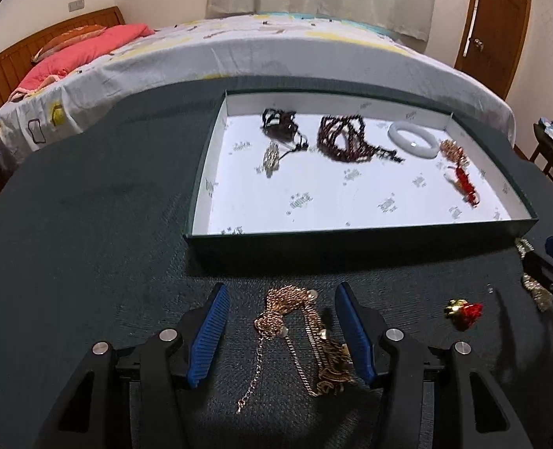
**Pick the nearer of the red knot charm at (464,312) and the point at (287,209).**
the red knot charm at (464,312)

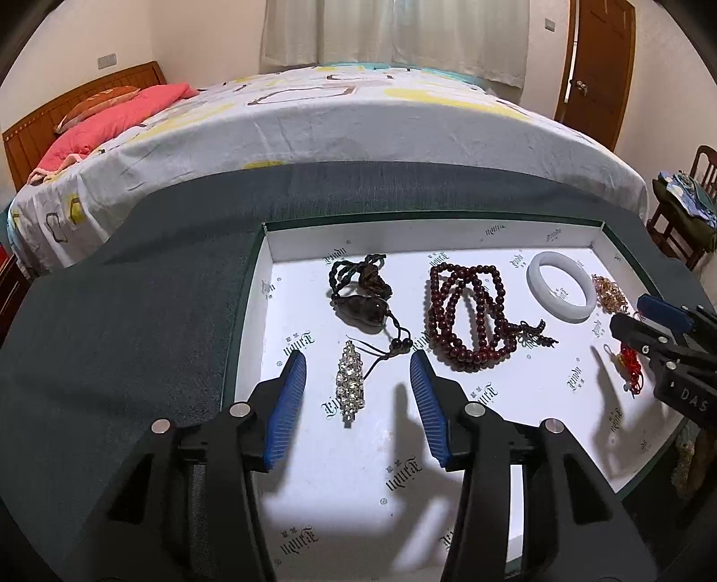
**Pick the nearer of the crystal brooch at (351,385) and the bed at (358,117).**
the crystal brooch

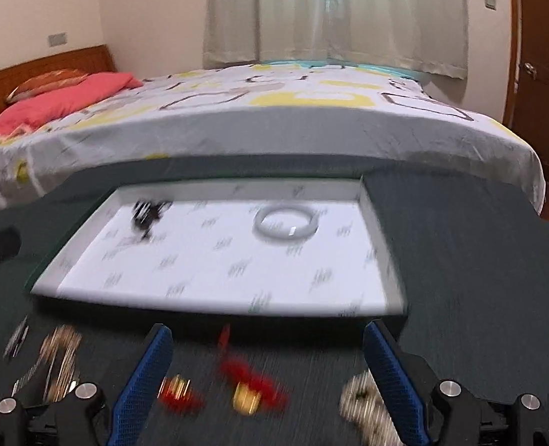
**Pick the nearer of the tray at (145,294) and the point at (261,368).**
the point at (261,368)

